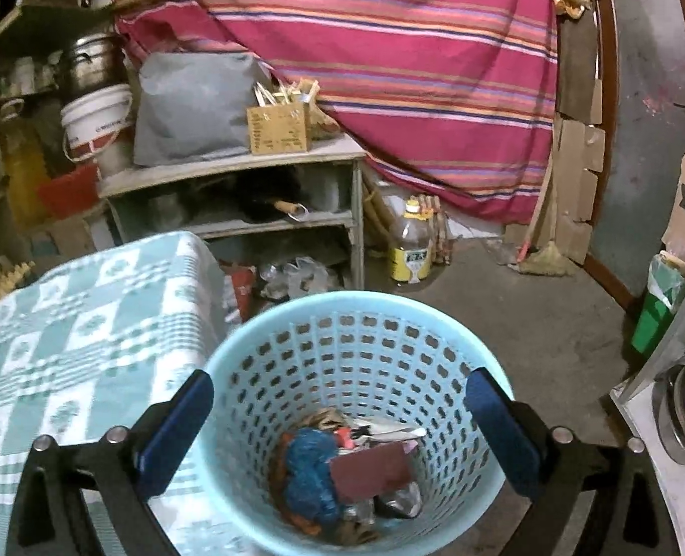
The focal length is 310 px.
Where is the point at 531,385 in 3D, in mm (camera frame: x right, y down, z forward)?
(561, 318, 752)

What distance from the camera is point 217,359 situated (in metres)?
0.234

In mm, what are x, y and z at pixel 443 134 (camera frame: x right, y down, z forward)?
(382, -542, 1039)

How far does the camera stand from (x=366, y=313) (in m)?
0.315

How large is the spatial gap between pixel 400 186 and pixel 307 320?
3.388ft

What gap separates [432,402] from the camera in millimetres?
308

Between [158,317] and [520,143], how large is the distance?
4.608 ft

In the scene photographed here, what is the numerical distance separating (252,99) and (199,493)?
0.846 metres

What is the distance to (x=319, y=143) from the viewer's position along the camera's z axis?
826 mm

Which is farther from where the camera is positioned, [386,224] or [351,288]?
[386,224]

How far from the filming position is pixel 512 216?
1308 millimetres

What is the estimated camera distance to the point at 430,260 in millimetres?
1112

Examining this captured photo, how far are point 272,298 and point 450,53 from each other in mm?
1119

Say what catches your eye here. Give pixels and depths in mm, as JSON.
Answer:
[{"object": "blue basket", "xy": [443, 322], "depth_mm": 276}]

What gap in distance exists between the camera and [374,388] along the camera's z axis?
1.189 ft

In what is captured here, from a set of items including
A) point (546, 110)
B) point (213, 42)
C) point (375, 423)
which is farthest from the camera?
point (546, 110)

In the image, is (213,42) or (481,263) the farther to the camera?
(481,263)

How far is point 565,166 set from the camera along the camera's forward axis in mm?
1132
